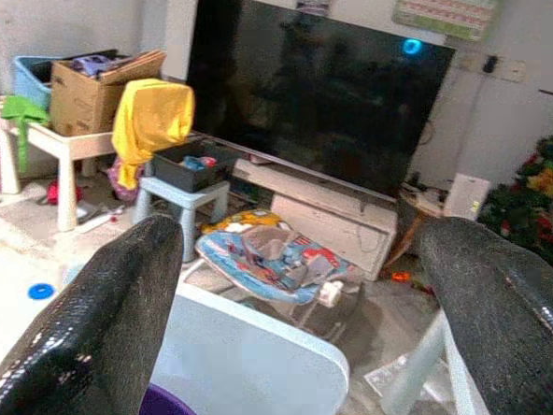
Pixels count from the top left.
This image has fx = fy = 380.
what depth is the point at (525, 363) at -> The camera is 0.065 metres from the point at (525, 363).
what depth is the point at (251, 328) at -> The camera is 0.413 metres from the point at (251, 328).
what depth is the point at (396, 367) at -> The camera is 1.267 metres from the point at (396, 367).
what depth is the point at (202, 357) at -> The camera is 0.435 metres from the point at (202, 357).
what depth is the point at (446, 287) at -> The camera is 0.088 metres from the point at (446, 287).
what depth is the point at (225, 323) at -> The camera is 0.420 metres from the point at (225, 323).
